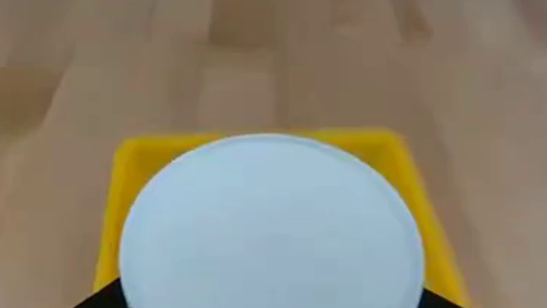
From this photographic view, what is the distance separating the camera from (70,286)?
0.669 feet

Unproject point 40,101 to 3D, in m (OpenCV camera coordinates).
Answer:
(-0.148, -0.034, 0.293)

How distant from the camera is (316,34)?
0.372 metres

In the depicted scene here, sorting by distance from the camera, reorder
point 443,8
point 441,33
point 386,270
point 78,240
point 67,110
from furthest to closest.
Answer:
point 443,8, point 441,33, point 67,110, point 78,240, point 386,270

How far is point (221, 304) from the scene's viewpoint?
0.072m

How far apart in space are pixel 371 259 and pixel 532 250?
0.662ft

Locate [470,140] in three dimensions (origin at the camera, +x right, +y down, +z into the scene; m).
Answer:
(0.112, -0.007, 0.301)

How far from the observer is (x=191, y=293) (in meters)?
0.073

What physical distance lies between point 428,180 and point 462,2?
0.694 ft

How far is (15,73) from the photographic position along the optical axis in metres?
0.311

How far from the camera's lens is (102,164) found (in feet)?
0.850

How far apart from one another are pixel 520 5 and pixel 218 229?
42.1 centimetres

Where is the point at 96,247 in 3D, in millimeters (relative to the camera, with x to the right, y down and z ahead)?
(-85, 45, 220)

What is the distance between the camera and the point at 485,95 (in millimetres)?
333

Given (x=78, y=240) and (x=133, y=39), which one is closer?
(x=78, y=240)

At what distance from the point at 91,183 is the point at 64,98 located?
3.11 inches

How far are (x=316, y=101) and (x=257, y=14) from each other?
112 millimetres

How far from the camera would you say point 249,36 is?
0.364 m

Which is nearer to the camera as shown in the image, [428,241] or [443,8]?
[428,241]

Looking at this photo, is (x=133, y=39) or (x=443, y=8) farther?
(x=443, y=8)

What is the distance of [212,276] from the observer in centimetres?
7.5

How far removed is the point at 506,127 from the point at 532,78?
62 mm

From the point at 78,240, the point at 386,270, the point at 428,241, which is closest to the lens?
the point at 386,270
